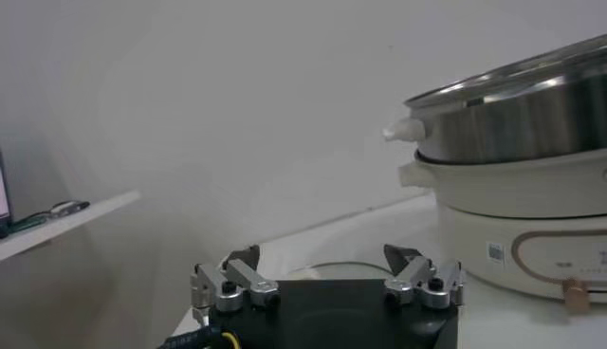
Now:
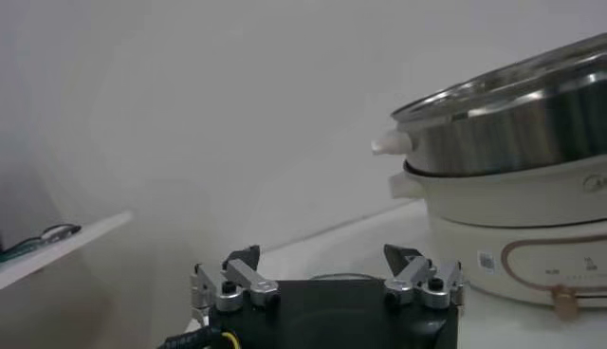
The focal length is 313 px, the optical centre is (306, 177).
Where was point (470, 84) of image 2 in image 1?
[486, 77]
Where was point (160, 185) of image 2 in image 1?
[168, 169]
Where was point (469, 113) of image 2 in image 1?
[485, 99]
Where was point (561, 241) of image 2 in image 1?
[575, 233]
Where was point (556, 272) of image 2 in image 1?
[568, 265]
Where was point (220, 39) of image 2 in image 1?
[234, 24]
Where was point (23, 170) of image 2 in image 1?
[35, 147]
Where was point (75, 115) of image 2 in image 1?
[87, 95]
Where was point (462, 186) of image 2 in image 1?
[474, 174]
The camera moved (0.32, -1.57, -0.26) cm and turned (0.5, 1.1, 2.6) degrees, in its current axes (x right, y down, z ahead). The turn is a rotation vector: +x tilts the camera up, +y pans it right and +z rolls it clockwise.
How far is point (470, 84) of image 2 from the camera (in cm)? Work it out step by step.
Match in image 1: (486, 77)
Lens distortion: small
Without the rotation = (486, 77) rotated by (-0.5, -1.1, -2.6) degrees = (473, 73)
Parallax in y = 73 − 84 = -11 px
Pixels from centre = 73 − 177 = -104 px
Depth = (focal length × move down − pixels from centre × move ahead) / parallax = (313 × (-1.57) − (-104) × (-0.26)) / (-11) = (-491.41 − 27.04) / (-11) = -518.45 / (-11) = 47.1 cm
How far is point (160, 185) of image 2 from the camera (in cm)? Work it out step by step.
Match in image 1: (168, 169)
Lens distortion: small
Without the rotation = (168, 169) rotated by (-0.5, -1.1, -2.6) degrees = (161, 178)
Parallax in y = 178 − 185 = -7 px, too small to triangulate
Depth by eye ≈ 70.1 cm
